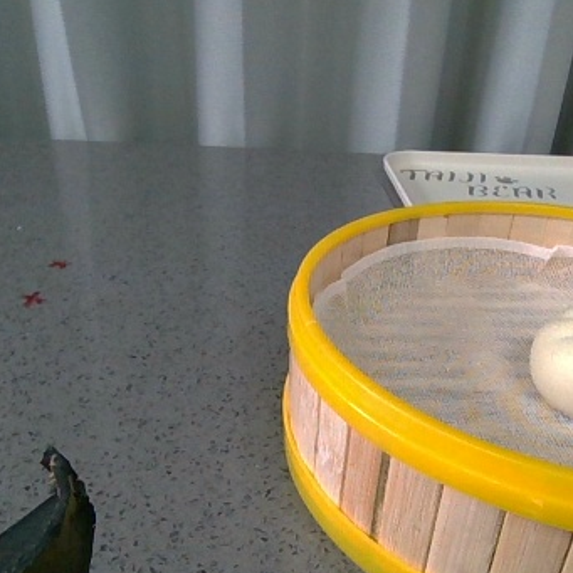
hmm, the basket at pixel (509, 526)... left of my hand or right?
Right

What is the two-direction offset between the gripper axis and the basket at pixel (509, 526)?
Right 46 millimetres, down 58 millimetres

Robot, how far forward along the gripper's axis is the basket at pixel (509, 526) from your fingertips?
57 millimetres

